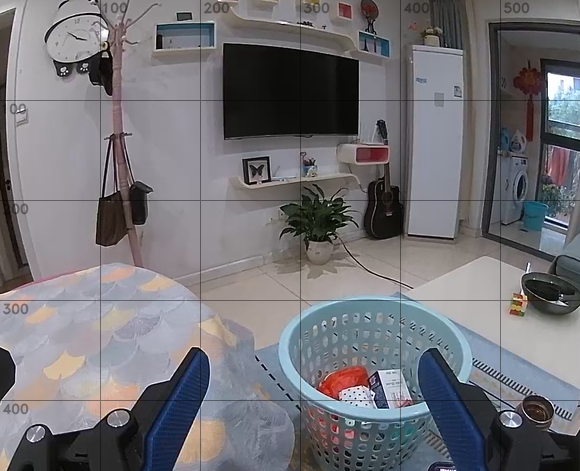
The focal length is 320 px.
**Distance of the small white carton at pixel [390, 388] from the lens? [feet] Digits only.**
1.5

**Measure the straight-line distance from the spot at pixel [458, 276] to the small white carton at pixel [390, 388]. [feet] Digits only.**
2.7

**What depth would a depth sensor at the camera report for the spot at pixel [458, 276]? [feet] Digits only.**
3.6

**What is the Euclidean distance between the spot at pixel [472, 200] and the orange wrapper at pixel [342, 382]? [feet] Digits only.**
8.8

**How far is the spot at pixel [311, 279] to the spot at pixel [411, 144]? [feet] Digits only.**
4.6

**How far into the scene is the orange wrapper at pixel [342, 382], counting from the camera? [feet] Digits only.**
1.5

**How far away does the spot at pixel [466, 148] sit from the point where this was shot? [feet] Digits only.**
7.8

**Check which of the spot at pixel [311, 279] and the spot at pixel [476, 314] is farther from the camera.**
spot at pixel [311, 279]

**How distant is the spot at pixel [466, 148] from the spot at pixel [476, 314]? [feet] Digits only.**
6.7

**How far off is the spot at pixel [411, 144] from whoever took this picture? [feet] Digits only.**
7.9

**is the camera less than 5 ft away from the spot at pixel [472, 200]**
no

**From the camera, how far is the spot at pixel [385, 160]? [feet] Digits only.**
7.9

